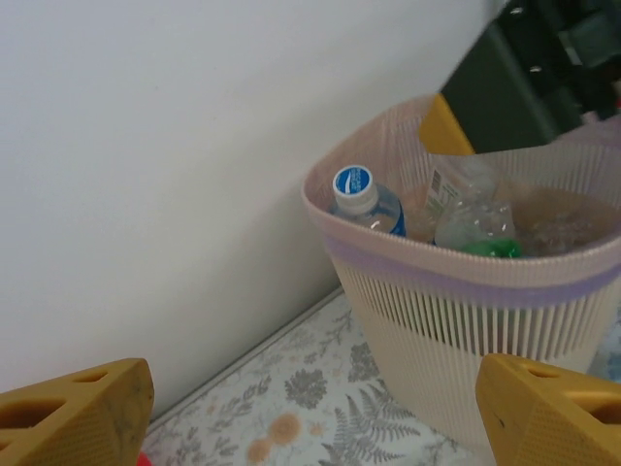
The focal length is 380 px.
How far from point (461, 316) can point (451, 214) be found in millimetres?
100

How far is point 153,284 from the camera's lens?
510 mm

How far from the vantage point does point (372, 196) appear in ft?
0.92

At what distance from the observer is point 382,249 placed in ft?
0.84

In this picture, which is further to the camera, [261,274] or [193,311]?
[261,274]

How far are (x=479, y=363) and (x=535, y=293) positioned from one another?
0.09m

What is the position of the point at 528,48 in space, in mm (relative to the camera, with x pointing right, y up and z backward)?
(96, 80, -163)

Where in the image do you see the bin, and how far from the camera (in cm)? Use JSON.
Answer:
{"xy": [466, 291], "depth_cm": 23.5}

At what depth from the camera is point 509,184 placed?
423mm

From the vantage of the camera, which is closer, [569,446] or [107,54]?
[569,446]

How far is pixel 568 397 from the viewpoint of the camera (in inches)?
2.68

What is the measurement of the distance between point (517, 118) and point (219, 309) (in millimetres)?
498

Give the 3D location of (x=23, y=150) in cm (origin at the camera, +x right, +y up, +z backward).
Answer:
(-28.2, 8.2, -37.8)

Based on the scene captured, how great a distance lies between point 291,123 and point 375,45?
0.17 meters

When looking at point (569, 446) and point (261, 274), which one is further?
point (261, 274)

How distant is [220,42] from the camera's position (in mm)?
438

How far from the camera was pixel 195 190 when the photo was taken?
0.49m

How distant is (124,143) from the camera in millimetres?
425
